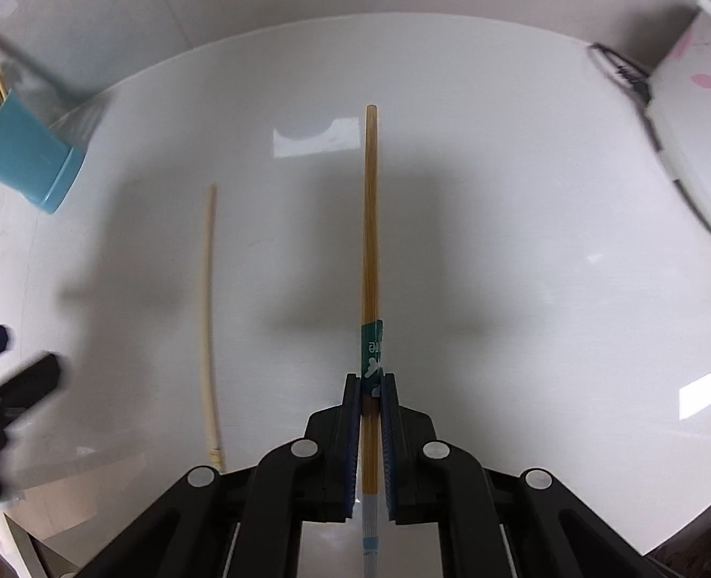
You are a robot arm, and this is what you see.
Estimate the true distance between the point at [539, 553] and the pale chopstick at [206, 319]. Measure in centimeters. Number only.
21.6

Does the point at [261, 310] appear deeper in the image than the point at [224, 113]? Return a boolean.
False

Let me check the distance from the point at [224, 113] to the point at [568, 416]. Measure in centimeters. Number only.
35.7

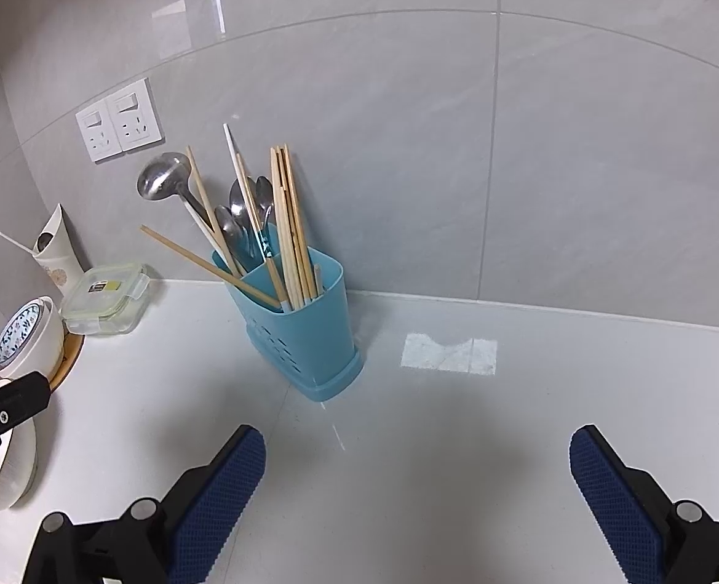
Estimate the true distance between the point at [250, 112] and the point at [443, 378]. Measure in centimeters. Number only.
35.1

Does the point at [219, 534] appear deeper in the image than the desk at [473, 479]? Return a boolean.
False

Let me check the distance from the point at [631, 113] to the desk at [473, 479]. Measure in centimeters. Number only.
36.8

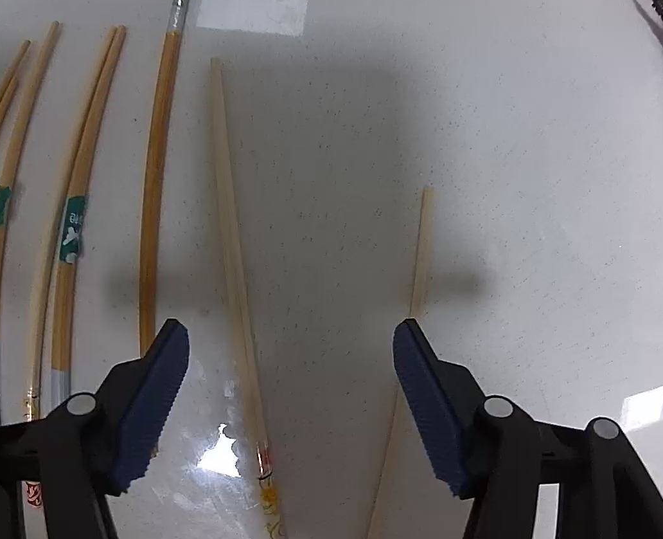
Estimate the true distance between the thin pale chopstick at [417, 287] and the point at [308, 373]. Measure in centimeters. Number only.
5.6

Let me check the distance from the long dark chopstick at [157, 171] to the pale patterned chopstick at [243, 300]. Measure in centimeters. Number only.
6.3

